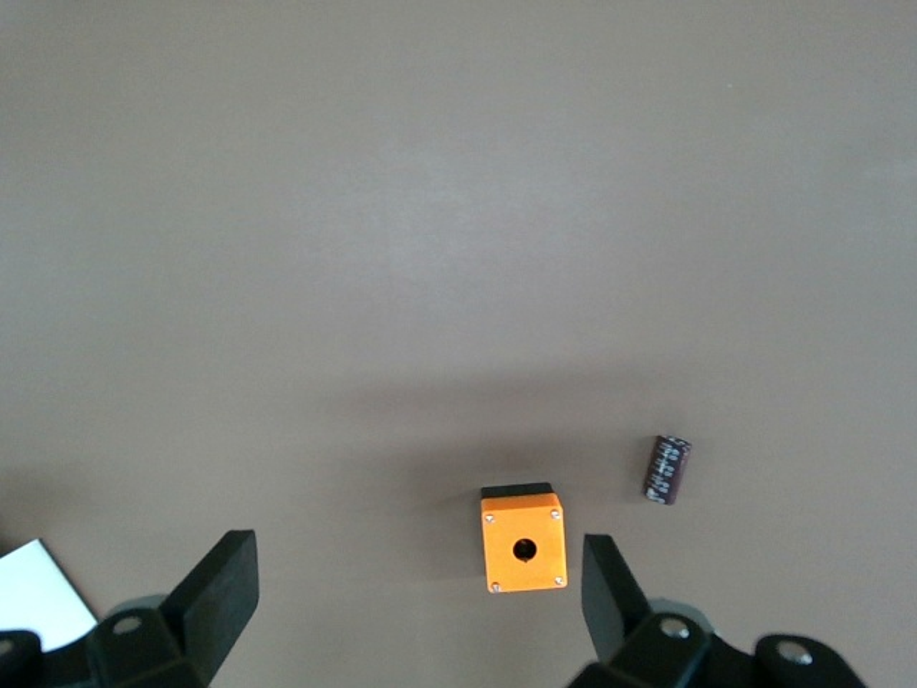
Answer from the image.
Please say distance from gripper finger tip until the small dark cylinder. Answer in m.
0.424
